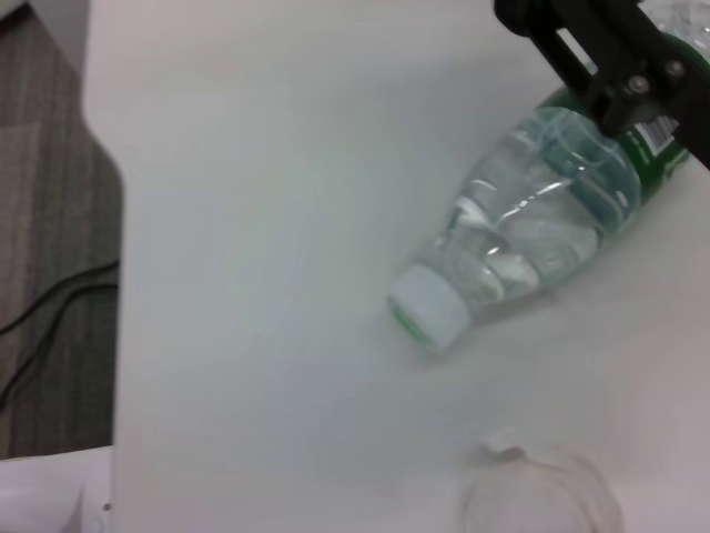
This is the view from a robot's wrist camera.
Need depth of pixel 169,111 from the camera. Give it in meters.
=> 0.353
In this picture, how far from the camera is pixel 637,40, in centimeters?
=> 16.7
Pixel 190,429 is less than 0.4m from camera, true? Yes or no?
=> yes
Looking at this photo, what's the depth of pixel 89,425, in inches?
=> 41.8
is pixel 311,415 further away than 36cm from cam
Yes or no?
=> no
